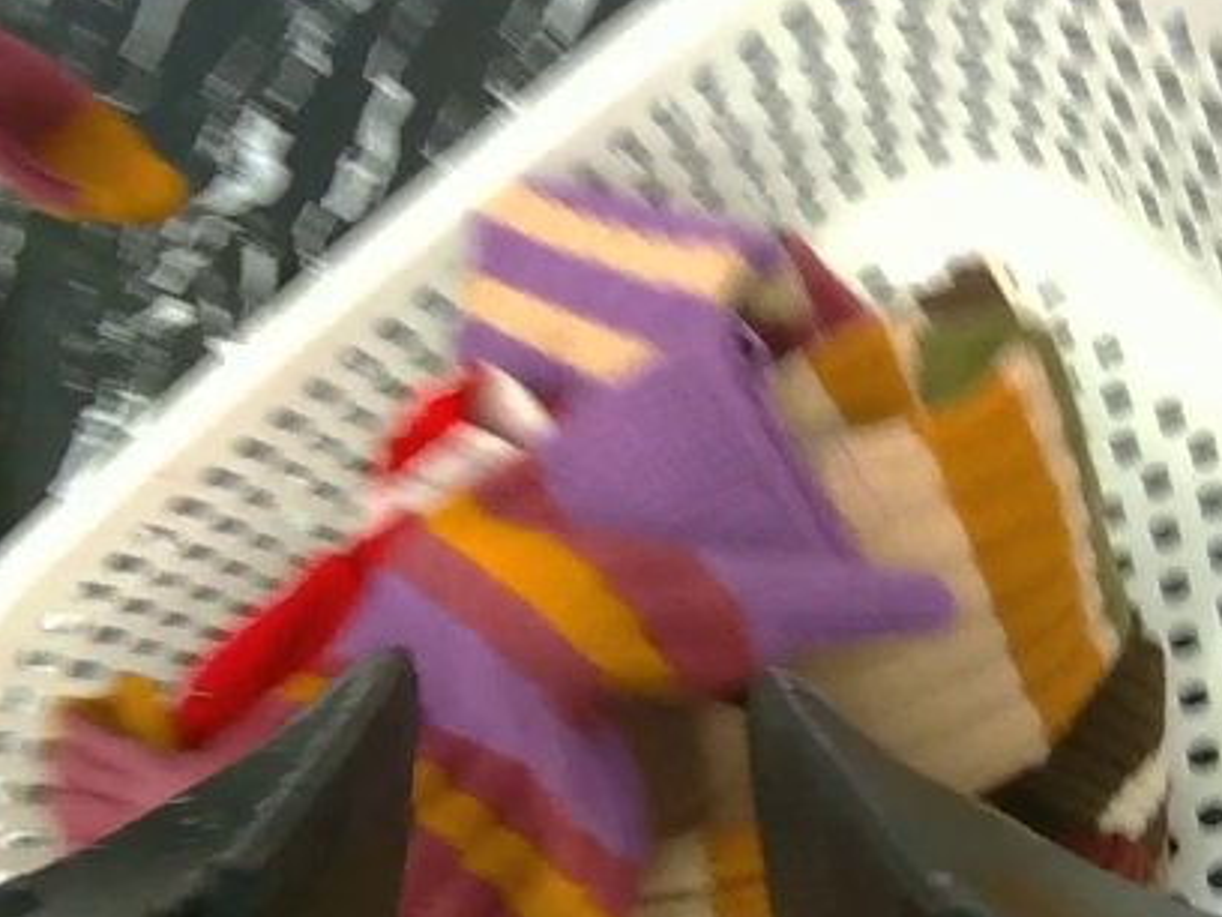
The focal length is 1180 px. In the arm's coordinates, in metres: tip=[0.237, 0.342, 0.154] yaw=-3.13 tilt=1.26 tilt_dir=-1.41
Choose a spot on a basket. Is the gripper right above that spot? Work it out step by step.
Basket: pixel (1067, 67)
Spot straight below the gripper: (677, 746)
Offset right in the image ≈ 0.074 m
Offset up in the image ≈ 0.151 m
Image right, in the arm's axes = (cos(yaw), sin(yaw)) = (cos(-3.13), sin(-3.13)) = (-1.000, -0.012)
Image up, in the arm's axes = (-sin(yaw), cos(yaw)) = (0.012, -1.000)
Move = offset right × image right + offset up × image up = 0.074 × (-1.000, -0.012) + 0.151 × (0.012, -1.000) = (-0.072, -0.152) m
New position = tip + move = (0.237, 0.342) + (-0.072, -0.152) = (0.165, 0.190) m
Length of the move = √((-0.072)² + (-0.152)²) = 0.168 m
Lined up (within 0.02 m)? 0.168 ≥ 0.02, so no
